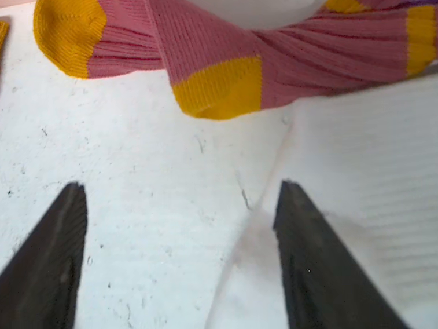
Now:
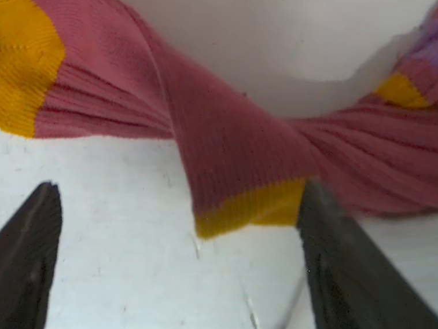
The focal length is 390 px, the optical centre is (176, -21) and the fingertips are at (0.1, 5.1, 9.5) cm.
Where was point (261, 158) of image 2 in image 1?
[218, 49]
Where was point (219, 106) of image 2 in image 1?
[192, 20]
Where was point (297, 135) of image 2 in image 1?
[252, 36]
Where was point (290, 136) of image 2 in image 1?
[247, 36]
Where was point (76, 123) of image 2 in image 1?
[113, 63]
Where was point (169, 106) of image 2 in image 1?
[155, 24]
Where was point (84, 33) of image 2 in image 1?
out of view
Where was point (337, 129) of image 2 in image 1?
[287, 29]
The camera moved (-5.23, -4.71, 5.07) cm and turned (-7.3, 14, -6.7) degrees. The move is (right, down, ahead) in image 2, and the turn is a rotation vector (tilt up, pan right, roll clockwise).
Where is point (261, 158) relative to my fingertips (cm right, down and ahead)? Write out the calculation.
Same point in image 1: (218, 49)
Lens distortion: small
Corrected for the turn = (218, 49) rotated by (7.3, -14, 6.7) degrees = (117, -2)
Disparity in y = -2 - 158 = -160 px
Pixels from centre = -2 - (-21) = 19 px
Depth = (focal length × move down - pixels from centre × move ahead) / disparity = (390 × (-4.71) - 19 × 5.07) / (-160) = (-1836.9 - 96.33) / (-160) = -1933.23 / (-160) = 12.1 cm
Right of the camera ≈ 2.6 cm
Down from the camera ≈ 5.2 cm
From the fingertips = (right, down, depth) - fingertips = (2.6, 5.2, 12.1) - (0.1, 5.1, 9.5) = (2.5, 0.1, 2.6) cm
If I closed now, would that point be between the fingertips? no
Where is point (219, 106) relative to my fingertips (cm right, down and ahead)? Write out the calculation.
Same point in image 1: (192, 20)
Lens distortion: small
Corrected for the turn = (192, 20) rotated by (7.3, -14, 6.7) degrees = (94, -34)
Disparity in y = -34 - 106 = -140 px
Pixels from centre = -34 - (-21) = -13 px
Depth = (focal length × move down - pixels from centre × move ahead) / disparity = (390 × (-4.71) - (-13) × 5.07) / (-140) = (-1836.9 - (-65.91)) / (-140) = -1770.99 / (-140) = 12.6 cm
Right of the camera ≈ 1.4 cm
Down from the camera ≈ 3.8 cm
From the fingertips = (right, down, depth) - fingertips = (1.4, 3.8, 12.6) - (0.1, 5.1, 9.5) = (1.3, -1.3, 3.1) cm
If I closed now, would that point be between the fingertips? no
